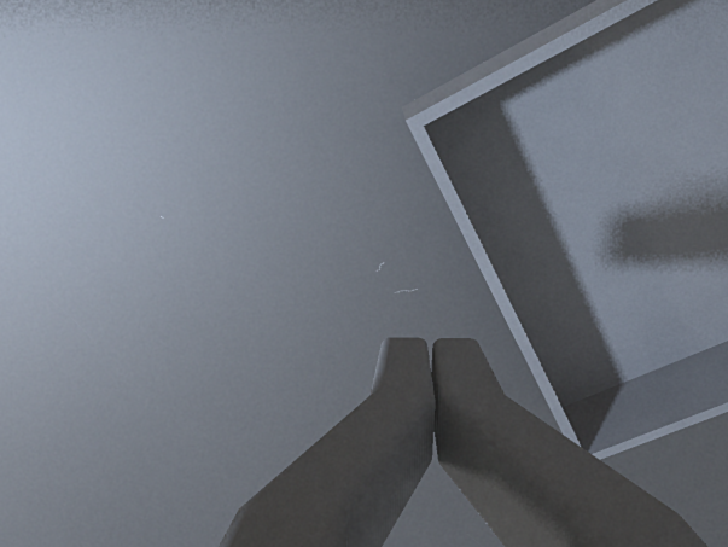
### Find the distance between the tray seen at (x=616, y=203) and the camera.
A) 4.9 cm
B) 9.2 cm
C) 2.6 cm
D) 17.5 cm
D

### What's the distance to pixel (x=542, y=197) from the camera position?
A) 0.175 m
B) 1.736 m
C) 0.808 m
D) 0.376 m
A

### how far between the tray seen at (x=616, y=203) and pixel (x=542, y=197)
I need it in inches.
0.9 in

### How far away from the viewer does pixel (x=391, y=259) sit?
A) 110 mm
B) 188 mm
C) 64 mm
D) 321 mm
B

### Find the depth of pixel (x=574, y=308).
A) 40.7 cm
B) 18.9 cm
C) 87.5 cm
B

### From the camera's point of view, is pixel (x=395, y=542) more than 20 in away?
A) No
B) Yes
A

